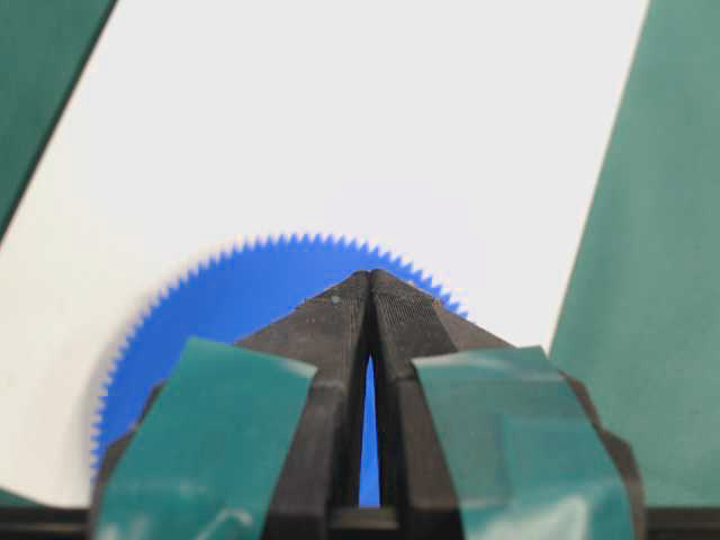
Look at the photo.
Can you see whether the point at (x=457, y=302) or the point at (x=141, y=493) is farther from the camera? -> The point at (x=457, y=302)
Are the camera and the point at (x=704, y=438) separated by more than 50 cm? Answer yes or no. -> No
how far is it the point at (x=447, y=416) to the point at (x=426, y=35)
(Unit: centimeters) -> Approximately 24.3 cm
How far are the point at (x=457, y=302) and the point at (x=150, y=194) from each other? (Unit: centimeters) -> Approximately 12.3 cm
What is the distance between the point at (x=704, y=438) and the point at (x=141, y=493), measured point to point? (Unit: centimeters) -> Approximately 25.9 cm
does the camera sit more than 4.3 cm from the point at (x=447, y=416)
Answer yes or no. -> Yes
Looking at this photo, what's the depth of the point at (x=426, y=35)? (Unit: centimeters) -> Approximately 29.1 cm
